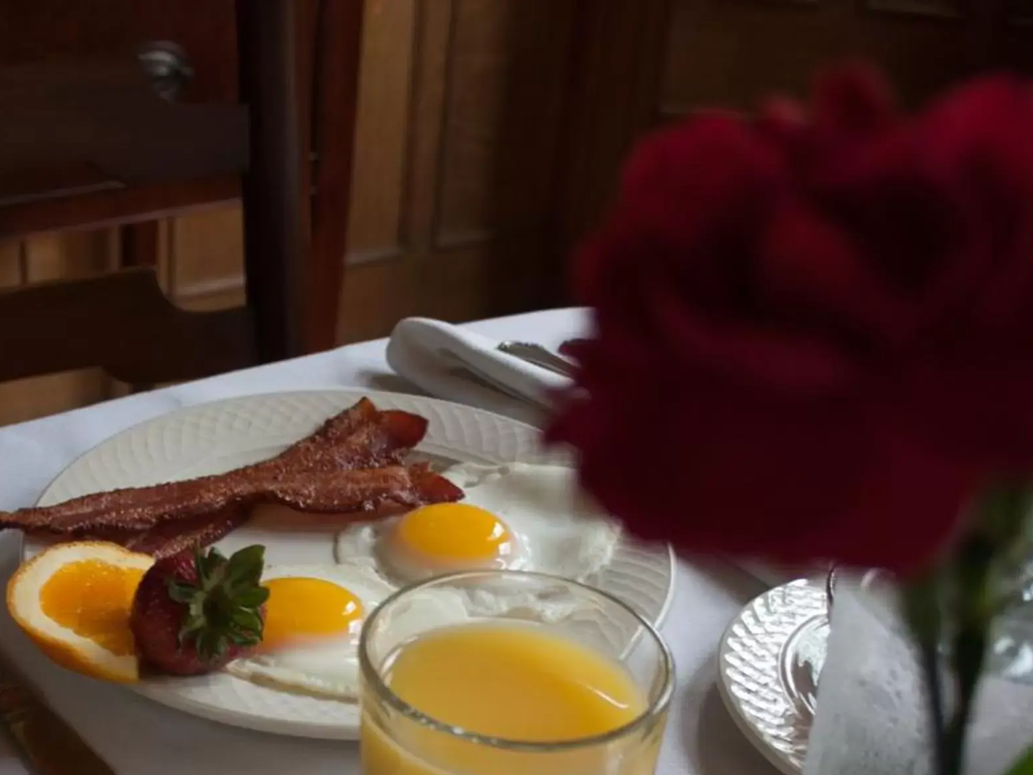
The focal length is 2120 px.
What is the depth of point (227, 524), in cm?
74.7
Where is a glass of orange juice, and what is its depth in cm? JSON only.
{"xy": [502, 766], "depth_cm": 53.3}
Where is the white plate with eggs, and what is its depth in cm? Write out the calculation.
Pixel: (363, 546)
Edge pixels: (42, 504), (667, 552)
Size in pixels = √((667 − 42)² + (552 − 504)²) = 627 px
Physical size ≈ 22.2 cm
Depth = focal length × physical size / size in pixels = 2120 × 22.2 / 627 = 75.1 cm
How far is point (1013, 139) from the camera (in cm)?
32.0
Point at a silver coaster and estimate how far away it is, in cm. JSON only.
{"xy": [794, 678], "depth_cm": 65.6}
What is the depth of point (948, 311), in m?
0.32
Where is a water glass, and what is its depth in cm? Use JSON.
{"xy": [1032, 664], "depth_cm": 50.0}
